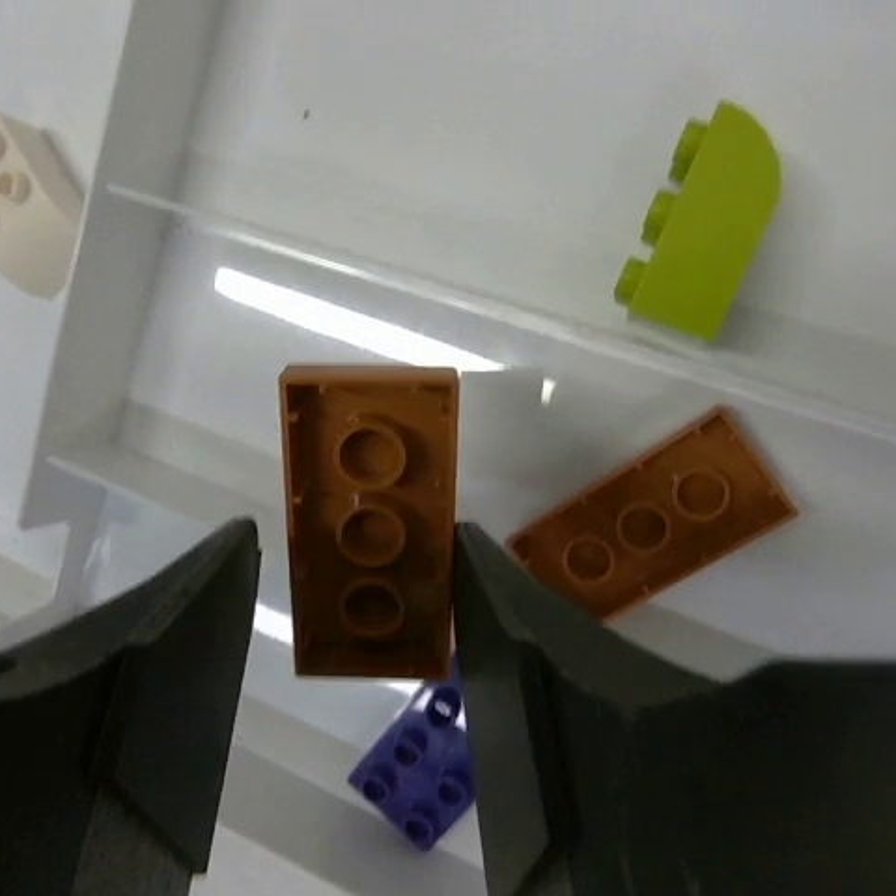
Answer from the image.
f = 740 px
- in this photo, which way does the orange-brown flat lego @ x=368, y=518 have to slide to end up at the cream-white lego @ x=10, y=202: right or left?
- left
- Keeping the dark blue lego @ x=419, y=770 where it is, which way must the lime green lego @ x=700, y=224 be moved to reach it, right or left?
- left
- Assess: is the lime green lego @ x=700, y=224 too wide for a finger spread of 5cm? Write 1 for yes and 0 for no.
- 0
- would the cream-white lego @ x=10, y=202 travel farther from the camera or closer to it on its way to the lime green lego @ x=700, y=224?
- closer
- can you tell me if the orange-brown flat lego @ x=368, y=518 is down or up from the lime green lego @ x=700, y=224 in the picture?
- down
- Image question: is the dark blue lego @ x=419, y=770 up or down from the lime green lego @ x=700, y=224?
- down
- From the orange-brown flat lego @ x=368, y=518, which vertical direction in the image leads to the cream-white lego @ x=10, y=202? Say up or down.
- up
